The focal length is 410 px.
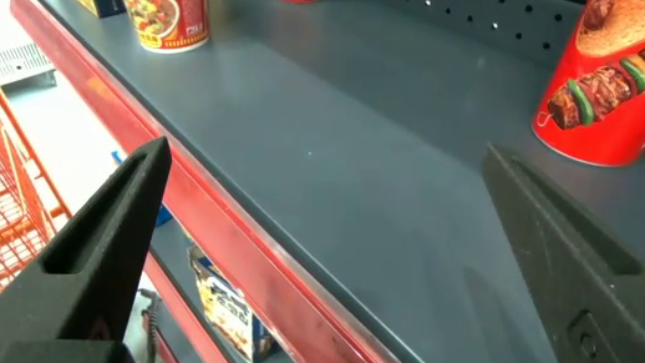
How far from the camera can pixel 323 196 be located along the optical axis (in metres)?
0.256

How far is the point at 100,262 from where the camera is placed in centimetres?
7.8

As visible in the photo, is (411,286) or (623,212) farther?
(623,212)

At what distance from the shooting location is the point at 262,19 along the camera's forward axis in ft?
1.396

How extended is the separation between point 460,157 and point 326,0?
27.4 cm

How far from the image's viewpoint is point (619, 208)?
0.264 m

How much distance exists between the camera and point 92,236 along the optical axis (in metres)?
0.087

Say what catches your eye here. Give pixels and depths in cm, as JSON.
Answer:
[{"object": "grey shelf board", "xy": [351, 127], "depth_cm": 30.4}]

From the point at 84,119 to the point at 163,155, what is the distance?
1.823m

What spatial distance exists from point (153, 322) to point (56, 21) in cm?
79.6

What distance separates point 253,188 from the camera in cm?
25.7

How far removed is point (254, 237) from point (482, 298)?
123 mm

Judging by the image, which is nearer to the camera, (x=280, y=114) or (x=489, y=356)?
(x=489, y=356)

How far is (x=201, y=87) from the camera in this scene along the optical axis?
333 mm

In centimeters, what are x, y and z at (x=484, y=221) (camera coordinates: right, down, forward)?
(9.5, 2.3, 25.0)

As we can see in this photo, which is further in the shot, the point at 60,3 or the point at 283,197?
the point at 60,3

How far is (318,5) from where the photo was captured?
17.88 inches

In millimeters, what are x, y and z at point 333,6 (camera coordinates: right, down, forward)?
(11, -194, 452)
